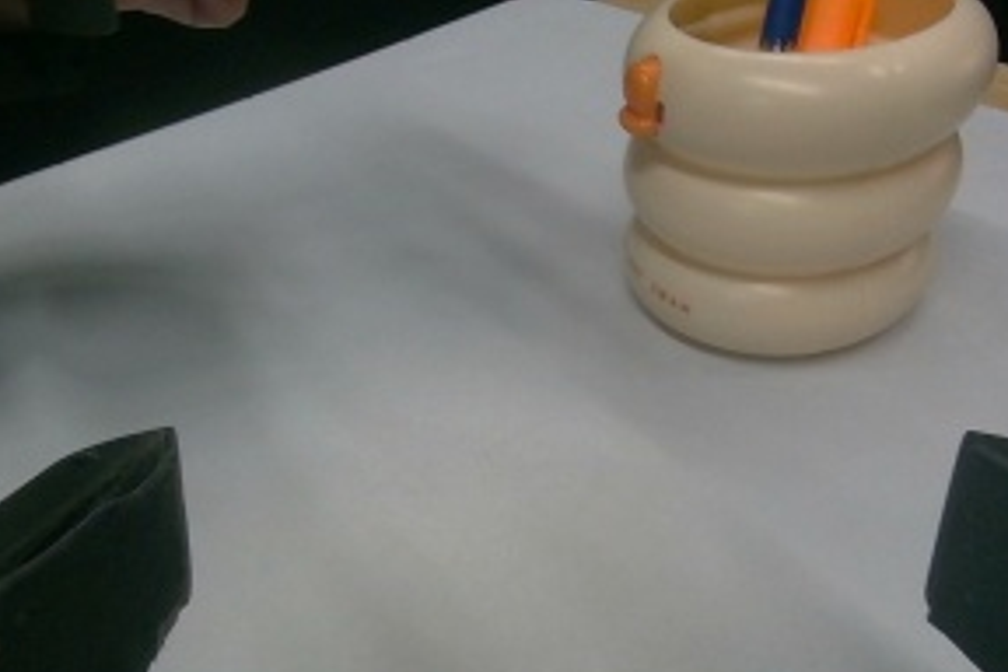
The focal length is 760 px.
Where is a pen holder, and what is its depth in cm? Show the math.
Position in the image: (796, 152)
Endpoints: (628, 176), (957, 176)
Apparent span = 957 - 628 = 329 px
True span ≈ 9.5 cm
Distance = focal length * true span / apparent span = 760 * 9.5 / 329 = 21.9 cm
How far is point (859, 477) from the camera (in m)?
0.22
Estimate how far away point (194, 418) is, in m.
0.28
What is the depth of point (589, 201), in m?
0.35
